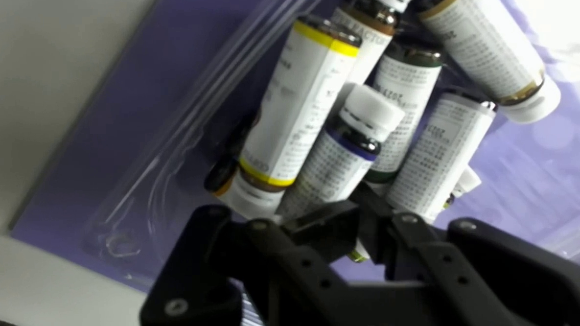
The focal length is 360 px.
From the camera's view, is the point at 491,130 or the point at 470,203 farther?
the point at 470,203

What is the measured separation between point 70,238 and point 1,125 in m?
0.075

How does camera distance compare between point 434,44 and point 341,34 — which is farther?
point 434,44

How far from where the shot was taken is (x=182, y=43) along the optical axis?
15.3 centimetres

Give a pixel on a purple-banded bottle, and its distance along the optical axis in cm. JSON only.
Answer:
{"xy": [333, 169], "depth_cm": 14.7}

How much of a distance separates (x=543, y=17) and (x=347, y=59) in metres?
0.102

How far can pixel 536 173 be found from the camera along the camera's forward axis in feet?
0.664

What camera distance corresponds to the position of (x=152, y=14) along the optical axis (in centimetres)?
14.6

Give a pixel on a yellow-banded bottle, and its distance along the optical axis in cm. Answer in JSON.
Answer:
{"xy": [298, 107], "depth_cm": 12.4}

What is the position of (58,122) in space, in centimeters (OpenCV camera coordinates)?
(-11.0, -1.9, 17.0)

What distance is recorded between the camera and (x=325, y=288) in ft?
0.282

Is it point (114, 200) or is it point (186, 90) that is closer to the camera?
point (186, 90)

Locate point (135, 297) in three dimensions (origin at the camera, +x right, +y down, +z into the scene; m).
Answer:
(-0.106, 0.092, 0.245)

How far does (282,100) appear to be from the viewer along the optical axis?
12.5 cm

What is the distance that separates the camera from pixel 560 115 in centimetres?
18.3

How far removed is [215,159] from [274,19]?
7.5 cm

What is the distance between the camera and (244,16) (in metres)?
0.148

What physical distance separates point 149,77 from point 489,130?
0.169 m

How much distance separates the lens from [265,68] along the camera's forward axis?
6.32 inches
